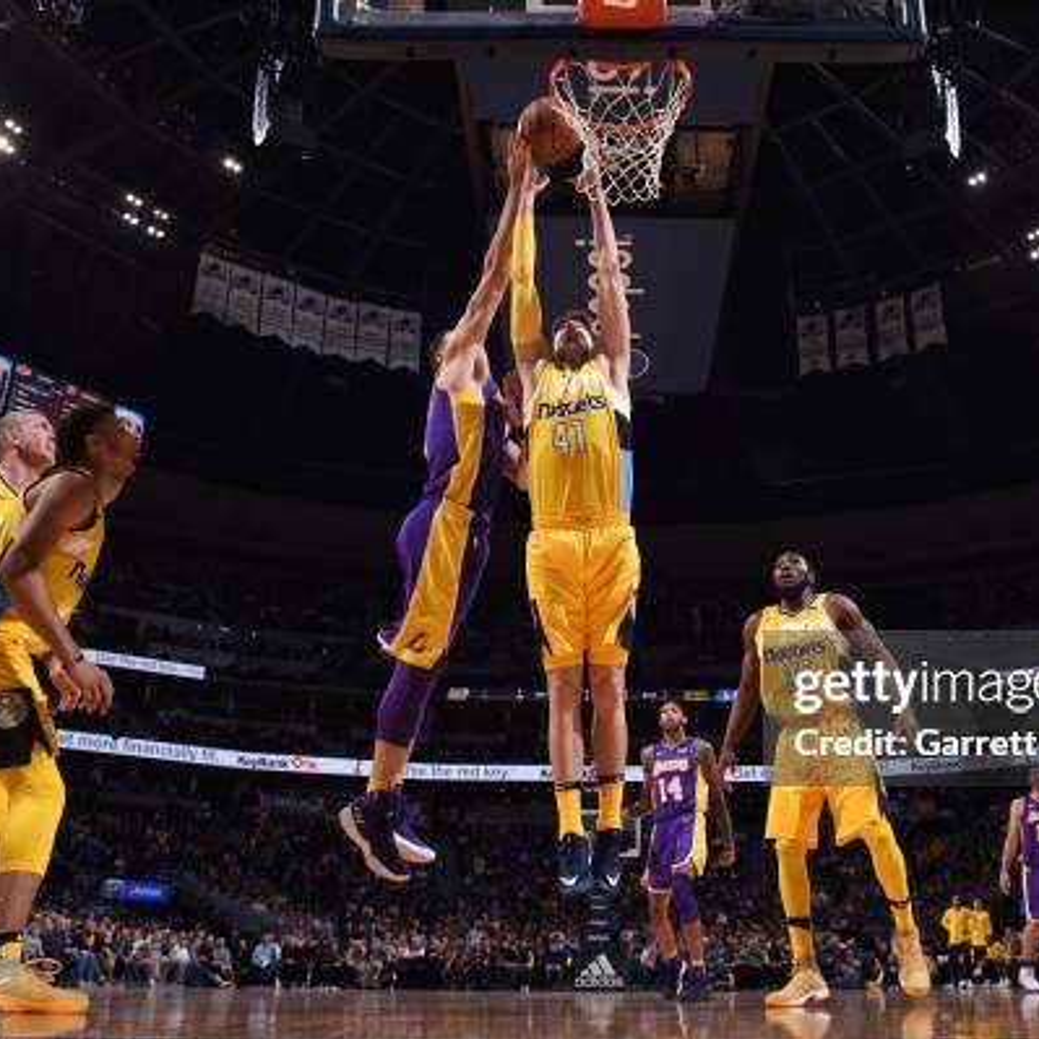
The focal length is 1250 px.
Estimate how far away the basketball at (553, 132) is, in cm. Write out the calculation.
Endpoints: (534, 98), (561, 164)
True size: about 28.2 cm
Apparent size = sqrt((561 - 534)^2 + (164 - 98)^2) = 71 px
Distance = focal length * true size / apparent size = 1250 * 28.2 / 71 = 496.5 cm
